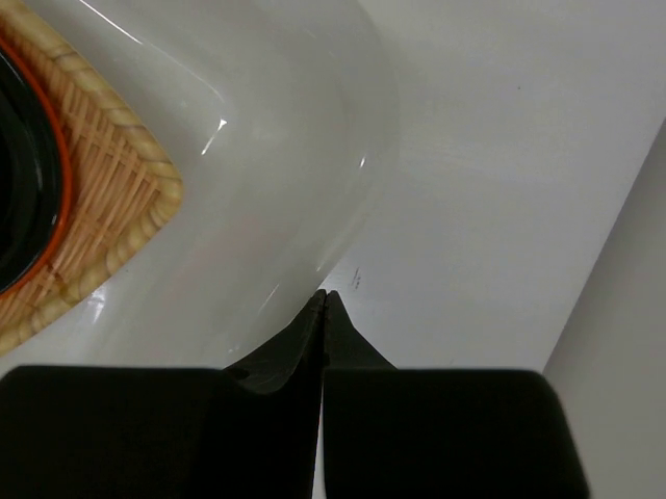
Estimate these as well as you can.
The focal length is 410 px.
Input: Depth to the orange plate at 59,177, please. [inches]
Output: ~6.8 inches
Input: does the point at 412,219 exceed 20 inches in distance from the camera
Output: nope
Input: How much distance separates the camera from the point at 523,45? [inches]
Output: ~10.5 inches
